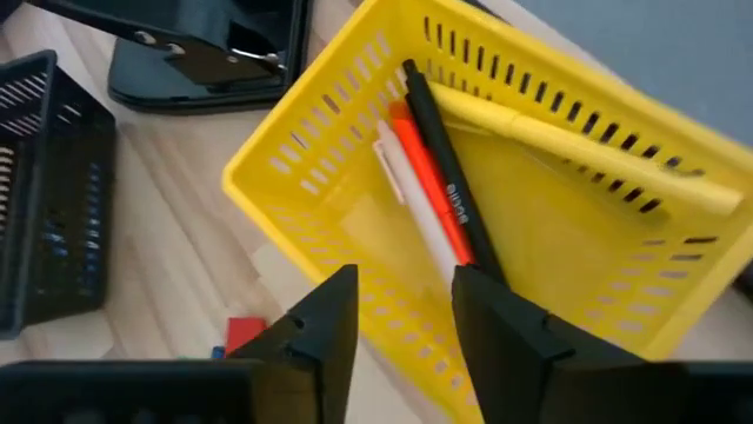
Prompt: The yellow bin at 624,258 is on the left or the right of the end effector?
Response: Right

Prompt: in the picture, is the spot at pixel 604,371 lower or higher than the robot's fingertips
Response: Lower

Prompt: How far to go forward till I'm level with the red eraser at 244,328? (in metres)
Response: 0.068 m

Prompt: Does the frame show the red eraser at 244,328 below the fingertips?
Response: Yes

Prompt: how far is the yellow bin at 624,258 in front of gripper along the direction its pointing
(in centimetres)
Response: 4.0 cm

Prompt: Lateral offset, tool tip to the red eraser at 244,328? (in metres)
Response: 0.077 m to the left

